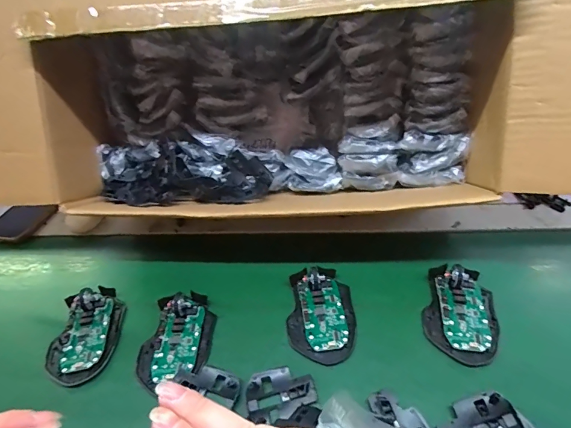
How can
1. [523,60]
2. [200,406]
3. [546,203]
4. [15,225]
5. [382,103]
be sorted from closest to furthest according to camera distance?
[200,406] < [523,60] < [382,103] < [546,203] < [15,225]

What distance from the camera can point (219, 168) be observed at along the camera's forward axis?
505 millimetres

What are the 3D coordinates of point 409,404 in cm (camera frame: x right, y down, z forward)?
(11.3, 17.4, 34.4)

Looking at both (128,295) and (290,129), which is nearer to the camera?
(128,295)

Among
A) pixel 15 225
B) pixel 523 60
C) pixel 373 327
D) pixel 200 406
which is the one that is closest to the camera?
pixel 200 406

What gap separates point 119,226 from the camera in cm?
59.9

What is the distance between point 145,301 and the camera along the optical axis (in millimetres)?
470

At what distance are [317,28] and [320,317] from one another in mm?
345

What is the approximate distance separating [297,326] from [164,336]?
147mm

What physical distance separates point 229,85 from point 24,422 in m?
0.404

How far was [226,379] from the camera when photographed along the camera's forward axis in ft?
1.238

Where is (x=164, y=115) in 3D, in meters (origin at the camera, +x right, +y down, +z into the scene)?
(-0.164, -0.134, 0.512)

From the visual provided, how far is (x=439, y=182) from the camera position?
0.474 metres

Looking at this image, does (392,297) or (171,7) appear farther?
(392,297)

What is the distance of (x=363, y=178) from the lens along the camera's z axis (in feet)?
1.618

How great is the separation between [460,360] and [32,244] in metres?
0.632

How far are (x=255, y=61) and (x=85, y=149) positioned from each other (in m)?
0.253

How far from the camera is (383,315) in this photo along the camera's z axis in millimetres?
423

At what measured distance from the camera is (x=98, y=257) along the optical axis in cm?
56.0

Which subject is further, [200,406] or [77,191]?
[77,191]

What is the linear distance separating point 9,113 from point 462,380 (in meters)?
0.643

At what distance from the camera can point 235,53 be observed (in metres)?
0.480

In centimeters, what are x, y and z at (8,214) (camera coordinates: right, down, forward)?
(-44.8, 0.0, 61.4)
